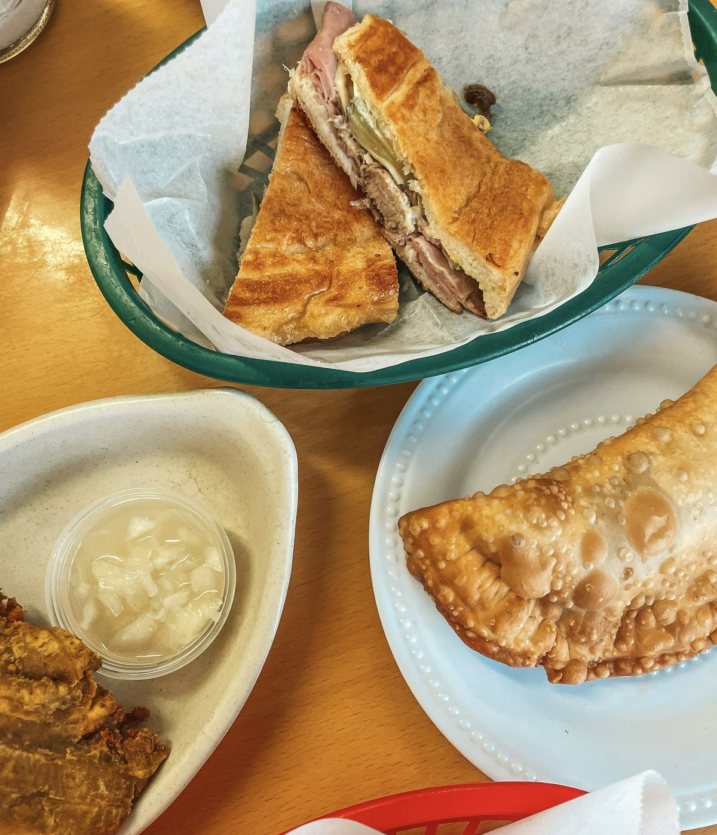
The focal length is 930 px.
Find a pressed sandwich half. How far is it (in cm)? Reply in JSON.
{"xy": [310, 250], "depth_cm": 35.7}
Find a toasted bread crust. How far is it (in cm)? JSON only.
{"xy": [449, 159], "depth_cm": 35.0}
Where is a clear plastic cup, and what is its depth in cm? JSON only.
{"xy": [63, 581], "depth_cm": 34.6}
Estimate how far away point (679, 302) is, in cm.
36.0
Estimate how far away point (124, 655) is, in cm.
34.1
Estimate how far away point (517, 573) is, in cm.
33.2
